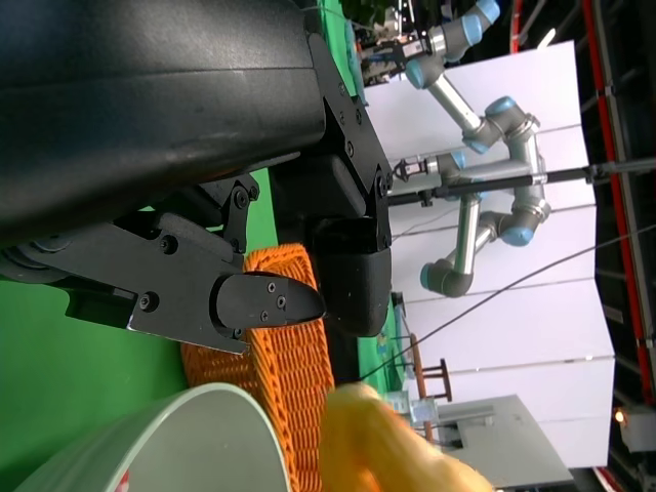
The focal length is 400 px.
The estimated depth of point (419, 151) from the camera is 81.7 inches.
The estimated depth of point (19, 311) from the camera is 8.0 inches.
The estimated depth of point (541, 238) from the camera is 78.7 inches.
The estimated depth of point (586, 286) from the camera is 77.6 inches.
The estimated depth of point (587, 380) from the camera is 79.9 inches.
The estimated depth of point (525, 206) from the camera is 67.7 inches.
